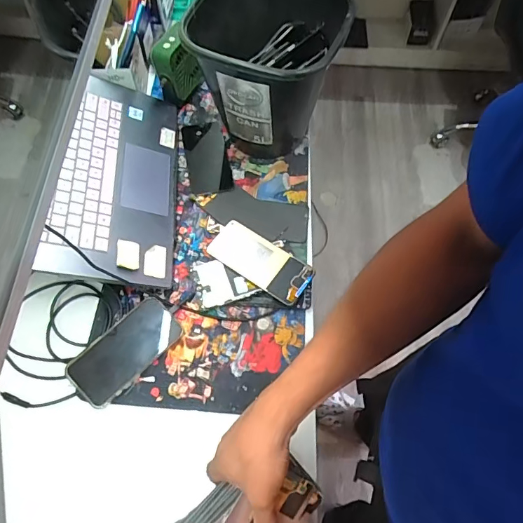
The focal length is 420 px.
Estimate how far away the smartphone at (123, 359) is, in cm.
56.9
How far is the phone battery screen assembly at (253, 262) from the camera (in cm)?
62.7
